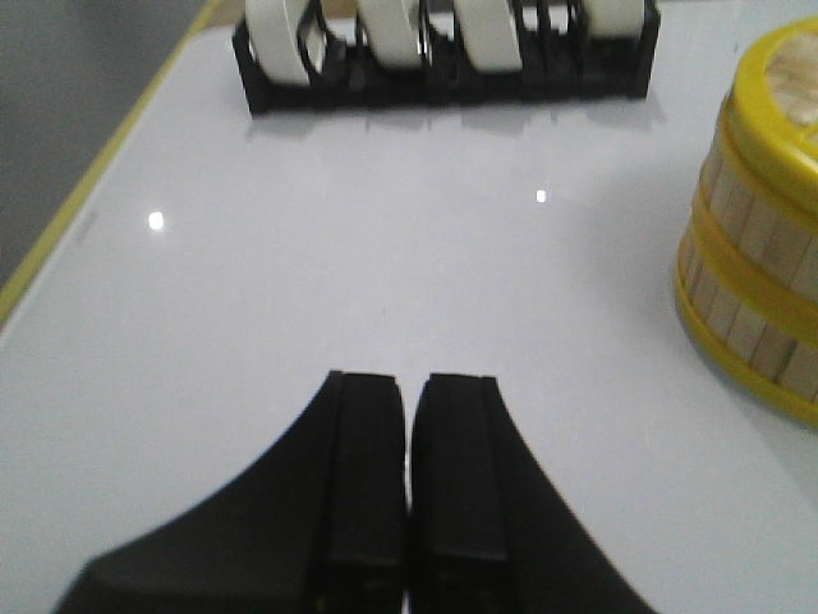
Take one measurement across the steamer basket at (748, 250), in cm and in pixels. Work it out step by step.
Physical size ≈ 19.2 cm
Opposite edges: (747, 53), (747, 385)
Size in pixels = 385 − 53 = 332 px
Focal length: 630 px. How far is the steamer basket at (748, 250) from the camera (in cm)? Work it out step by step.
Depth = focal length × physical size ÷ size in pixels = 630 × 19.2 ÷ 332 = 36.4 cm
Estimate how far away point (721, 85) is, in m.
0.641
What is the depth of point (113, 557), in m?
0.065
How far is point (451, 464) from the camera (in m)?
0.089
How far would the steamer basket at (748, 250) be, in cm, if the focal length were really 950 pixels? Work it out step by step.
Depth = focal length × physical size ÷ size in pixels = 950 × 19.2 ÷ 332 = 54.9 cm
